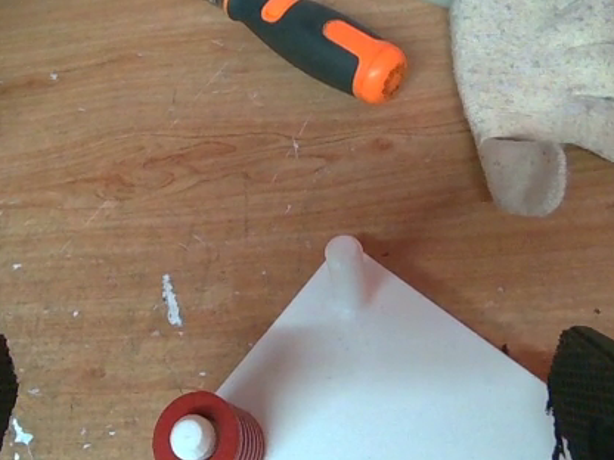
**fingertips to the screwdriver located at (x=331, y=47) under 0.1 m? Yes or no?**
No.

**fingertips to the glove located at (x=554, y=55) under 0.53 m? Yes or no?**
Yes.

